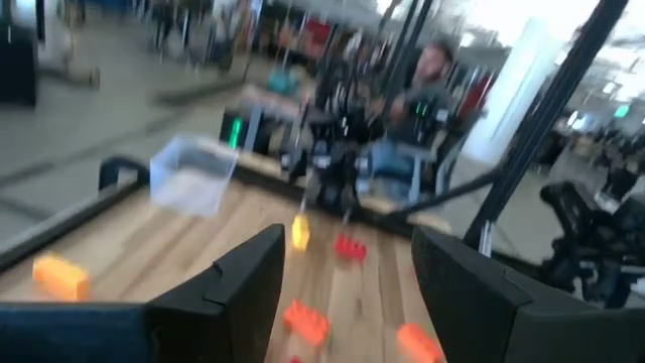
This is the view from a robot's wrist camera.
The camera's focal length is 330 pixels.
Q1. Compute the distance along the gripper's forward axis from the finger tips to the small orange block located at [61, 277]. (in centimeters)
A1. 23 cm.

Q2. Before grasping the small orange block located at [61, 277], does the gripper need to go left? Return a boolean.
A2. True

